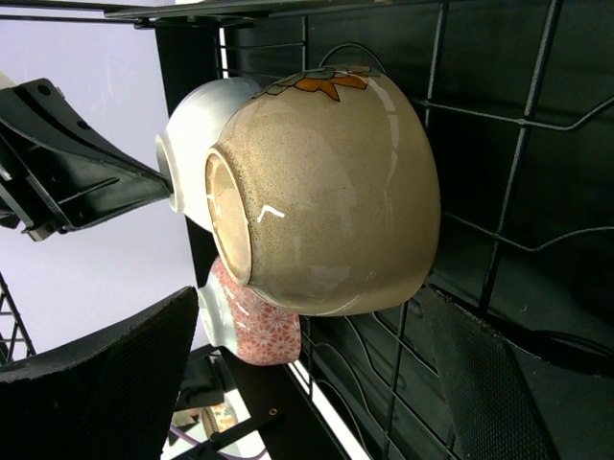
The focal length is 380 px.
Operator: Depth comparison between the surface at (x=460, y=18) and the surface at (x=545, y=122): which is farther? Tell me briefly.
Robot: the surface at (x=460, y=18)
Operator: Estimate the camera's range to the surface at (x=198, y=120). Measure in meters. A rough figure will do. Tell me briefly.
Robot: Close to 0.23 m.
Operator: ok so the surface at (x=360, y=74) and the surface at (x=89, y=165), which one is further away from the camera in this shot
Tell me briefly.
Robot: the surface at (x=89, y=165)
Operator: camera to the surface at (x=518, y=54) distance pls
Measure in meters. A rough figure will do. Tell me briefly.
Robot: Around 0.12 m.
